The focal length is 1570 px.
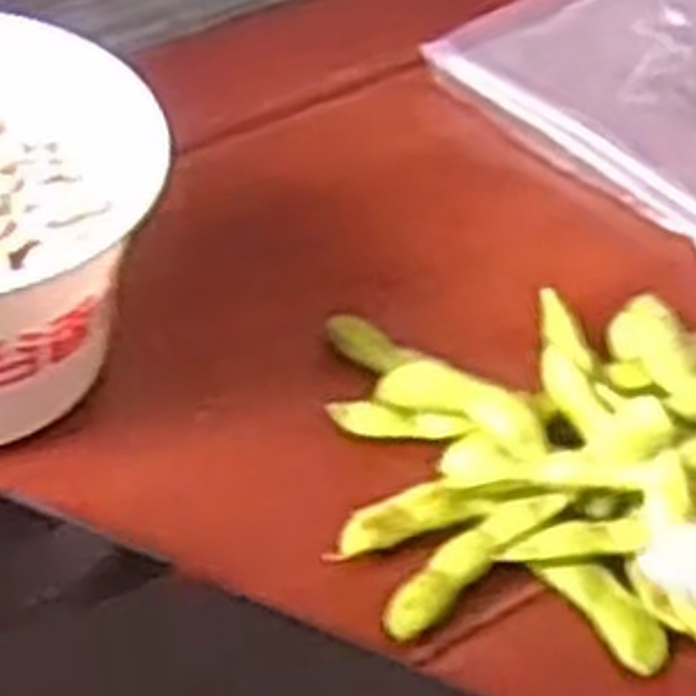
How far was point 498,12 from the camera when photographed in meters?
0.569

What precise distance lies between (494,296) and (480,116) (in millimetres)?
80

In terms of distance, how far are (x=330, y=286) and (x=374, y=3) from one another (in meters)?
0.154

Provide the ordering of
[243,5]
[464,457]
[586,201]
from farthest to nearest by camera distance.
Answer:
[243,5]
[586,201]
[464,457]

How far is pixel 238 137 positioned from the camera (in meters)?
0.508

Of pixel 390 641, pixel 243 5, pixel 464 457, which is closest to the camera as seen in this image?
pixel 390 641

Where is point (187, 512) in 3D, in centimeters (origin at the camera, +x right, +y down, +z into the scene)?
(-4.0, 4.1, 39.1)

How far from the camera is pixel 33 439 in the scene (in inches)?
15.87

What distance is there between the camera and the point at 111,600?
436 mm

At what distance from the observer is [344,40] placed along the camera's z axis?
0.558m

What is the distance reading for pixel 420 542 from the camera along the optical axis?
0.392 meters

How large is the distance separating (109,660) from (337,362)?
10.5 cm

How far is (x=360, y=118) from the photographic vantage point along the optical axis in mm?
526

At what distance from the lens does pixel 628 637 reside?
37.6 cm

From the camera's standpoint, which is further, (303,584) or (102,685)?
(102,685)

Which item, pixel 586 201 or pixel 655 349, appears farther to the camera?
pixel 586 201

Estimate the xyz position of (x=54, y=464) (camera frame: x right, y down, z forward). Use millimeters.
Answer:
(-75, 30, 397)

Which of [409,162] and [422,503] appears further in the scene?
[409,162]

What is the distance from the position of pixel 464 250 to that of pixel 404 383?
80 millimetres

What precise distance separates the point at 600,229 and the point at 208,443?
154 millimetres

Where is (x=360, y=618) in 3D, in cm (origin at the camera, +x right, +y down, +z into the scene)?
(0.3, 6.4, 37.0)

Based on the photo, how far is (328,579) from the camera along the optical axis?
37.9 cm

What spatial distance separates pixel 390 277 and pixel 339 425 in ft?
0.238
